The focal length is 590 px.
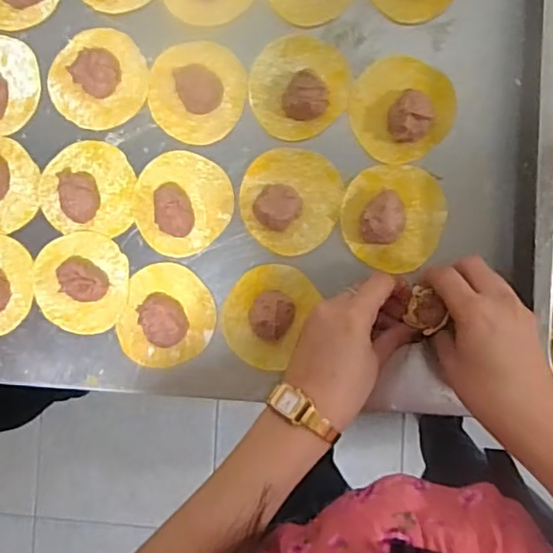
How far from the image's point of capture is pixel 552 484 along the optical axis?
13.64 inches

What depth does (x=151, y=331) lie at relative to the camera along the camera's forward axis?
0.461 metres

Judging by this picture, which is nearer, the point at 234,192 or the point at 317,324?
the point at 317,324

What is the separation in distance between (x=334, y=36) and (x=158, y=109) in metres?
0.154

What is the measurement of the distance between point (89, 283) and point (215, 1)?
0.828ft

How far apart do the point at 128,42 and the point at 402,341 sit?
1.074 feet

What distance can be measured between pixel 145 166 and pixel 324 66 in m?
0.164

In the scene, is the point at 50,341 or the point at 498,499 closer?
the point at 498,499

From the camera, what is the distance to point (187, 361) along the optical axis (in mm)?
477

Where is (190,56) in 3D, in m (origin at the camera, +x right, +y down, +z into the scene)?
(-0.071, -0.181, 0.477)

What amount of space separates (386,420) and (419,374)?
829 millimetres

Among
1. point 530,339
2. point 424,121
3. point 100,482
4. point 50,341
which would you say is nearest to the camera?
point 530,339

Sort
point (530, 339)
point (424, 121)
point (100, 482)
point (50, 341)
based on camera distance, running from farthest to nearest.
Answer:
point (100, 482)
point (50, 341)
point (424, 121)
point (530, 339)

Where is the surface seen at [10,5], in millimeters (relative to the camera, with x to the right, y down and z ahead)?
(-223, -227, 487)

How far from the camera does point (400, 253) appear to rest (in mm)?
461

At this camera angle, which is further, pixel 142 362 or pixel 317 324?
pixel 142 362

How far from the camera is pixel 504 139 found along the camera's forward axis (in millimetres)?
456

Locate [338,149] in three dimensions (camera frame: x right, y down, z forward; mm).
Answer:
(49, -101, 464)

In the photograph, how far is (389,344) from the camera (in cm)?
42.9

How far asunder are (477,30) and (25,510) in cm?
128.9

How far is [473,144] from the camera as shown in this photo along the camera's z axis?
459mm

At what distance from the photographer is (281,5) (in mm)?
471

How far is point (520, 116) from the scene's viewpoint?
0.456 m
